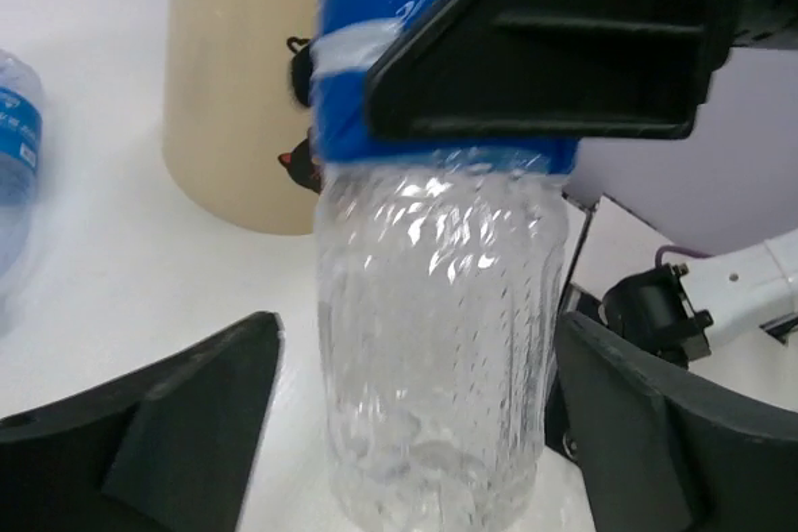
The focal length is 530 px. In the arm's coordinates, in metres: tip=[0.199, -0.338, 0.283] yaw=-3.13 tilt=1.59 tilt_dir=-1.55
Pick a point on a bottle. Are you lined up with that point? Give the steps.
Bottle: pixel (19, 80)
Spot straight below the gripper: (415, 320)
Gap right in the picture ≈ -0.252 m
Gap up in the picture ≈ 0.281 m
Picture right, in the arm's axes = (cos(yaw), sin(yaw)) = (cos(-3.13), sin(-3.13)) = (-1.000, -0.012)
Picture up, in the arm's axes = (-sin(yaw), cos(yaw)) = (0.012, -1.000)
Move = gap right × picture right + gap up × picture up = -0.252 × (-1.000, -0.012) + 0.281 × (0.012, -1.000) = (0.255, -0.278) m
Target = tip + move = (0.199, -0.338) + (0.255, -0.278) = (0.454, -0.616) m
Distance to move = √(0.255² + (-0.278)²) = 0.377 m
Lined up (within 0.02 m)? 0.377 ≥ 0.02, so no
